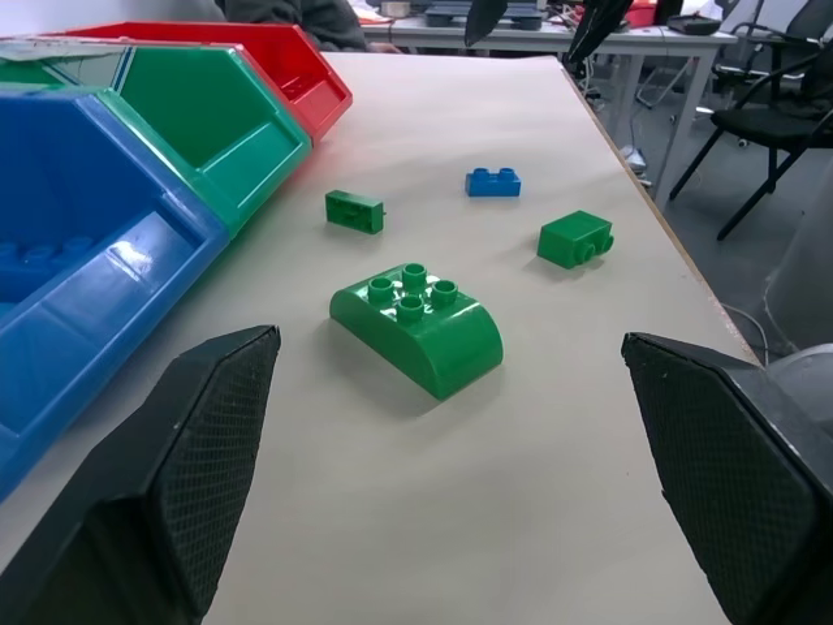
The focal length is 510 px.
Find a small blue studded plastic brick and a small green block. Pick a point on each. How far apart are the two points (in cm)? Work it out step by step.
Small blue studded plastic brick: at (482, 182), depth ≈ 31.0 cm
Small green block: at (577, 237), depth ≈ 23.7 cm
Gap across the image ≈ 5.6 cm
Depth gap = 31.0 - 23.7 = 7.3 cm
Distance = √(gap across the image² + depth gap²) = √(5.6² + 7.3²) = 9.2 cm
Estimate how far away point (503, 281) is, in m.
0.234
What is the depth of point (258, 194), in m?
0.235
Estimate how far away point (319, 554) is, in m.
0.124
